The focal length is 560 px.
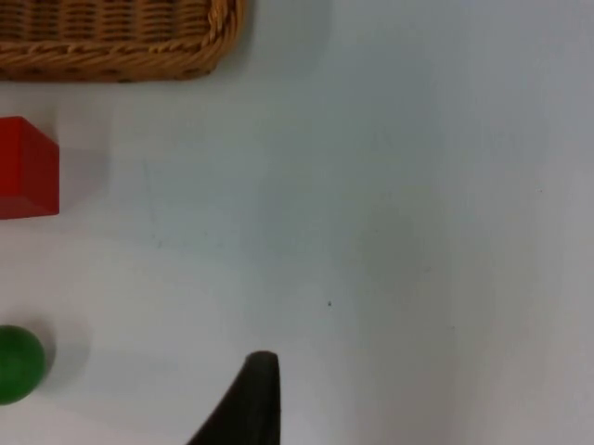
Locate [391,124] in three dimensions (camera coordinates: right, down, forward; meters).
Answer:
(0.064, -0.077, 0.380)

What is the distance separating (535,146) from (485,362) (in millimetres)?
146

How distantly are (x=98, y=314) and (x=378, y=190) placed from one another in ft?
0.637

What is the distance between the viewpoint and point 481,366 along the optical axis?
34.1 cm

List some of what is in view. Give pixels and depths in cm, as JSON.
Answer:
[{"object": "red cube", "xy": [26, 169], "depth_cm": 33.2}, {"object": "green ball", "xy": [19, 363], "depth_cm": 31.7}]

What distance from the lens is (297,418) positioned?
1.107ft

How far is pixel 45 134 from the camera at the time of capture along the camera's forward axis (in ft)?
1.216

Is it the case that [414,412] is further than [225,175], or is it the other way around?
[225,175]

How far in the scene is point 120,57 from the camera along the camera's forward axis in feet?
1.052

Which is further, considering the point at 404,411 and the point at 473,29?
the point at 473,29

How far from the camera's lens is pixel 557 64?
0.387m

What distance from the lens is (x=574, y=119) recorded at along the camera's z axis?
0.377m

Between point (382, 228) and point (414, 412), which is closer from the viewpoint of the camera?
point (414, 412)

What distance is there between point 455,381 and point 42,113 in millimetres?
322

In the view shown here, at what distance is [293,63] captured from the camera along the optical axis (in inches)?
15.48

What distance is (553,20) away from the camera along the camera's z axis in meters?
0.395

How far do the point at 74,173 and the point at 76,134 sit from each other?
2.8cm

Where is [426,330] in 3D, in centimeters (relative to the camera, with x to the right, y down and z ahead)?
(8.0, 5.6, 34.7)
